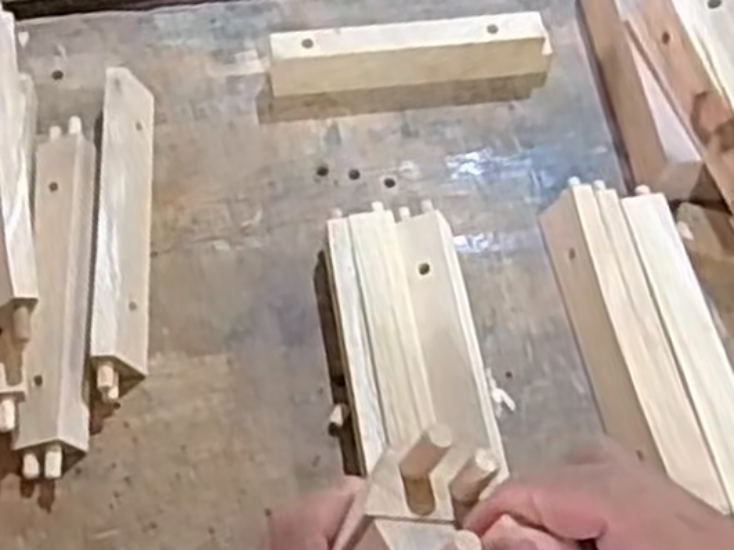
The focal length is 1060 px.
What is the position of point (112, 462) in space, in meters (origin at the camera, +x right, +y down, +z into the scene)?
(-0.174, 0.128, 0.715)

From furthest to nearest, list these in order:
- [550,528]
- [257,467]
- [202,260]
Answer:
1. [202,260]
2. [257,467]
3. [550,528]

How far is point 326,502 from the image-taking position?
378mm

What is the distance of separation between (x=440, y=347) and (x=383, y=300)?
51 mm

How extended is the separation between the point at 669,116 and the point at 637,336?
7.12 inches

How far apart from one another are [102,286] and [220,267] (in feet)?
0.314

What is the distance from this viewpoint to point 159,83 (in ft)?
2.870

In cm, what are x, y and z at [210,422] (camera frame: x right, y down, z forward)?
(-10.9, 10.3, 73.7)

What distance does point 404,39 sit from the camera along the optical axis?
85.4 cm

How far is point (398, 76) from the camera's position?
87.4cm

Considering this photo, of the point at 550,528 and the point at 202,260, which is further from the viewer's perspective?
the point at 202,260

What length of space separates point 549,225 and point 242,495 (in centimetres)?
31.0

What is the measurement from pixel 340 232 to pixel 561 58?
282 millimetres

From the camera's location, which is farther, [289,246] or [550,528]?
[289,246]

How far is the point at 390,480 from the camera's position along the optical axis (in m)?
0.347

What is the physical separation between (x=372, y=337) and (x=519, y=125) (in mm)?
250

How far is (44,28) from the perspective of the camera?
2.914 feet

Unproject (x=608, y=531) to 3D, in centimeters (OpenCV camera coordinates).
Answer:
(7.0, 7.4, 31.1)

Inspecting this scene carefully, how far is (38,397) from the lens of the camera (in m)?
0.712

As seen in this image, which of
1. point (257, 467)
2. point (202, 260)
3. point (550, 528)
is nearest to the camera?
point (550, 528)

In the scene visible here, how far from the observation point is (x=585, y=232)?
0.786m

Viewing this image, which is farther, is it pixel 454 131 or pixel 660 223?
pixel 454 131

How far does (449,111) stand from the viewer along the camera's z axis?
2.885 feet
